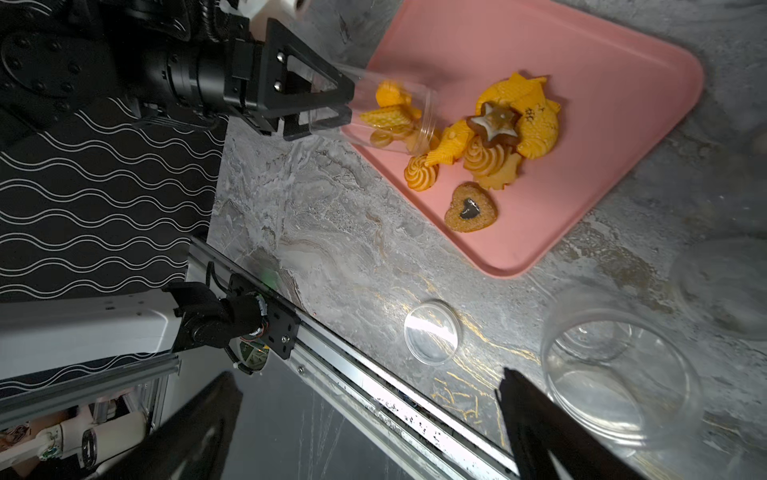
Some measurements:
Could a small leftward step, from the camera's view, help line the gripper up with the heart-shaped cookie?
no
To spot the pink tray seen at (624, 84) near the beginning of an edge-to-edge sweep of the photo, should the sweep begin at the left or right edge?
right
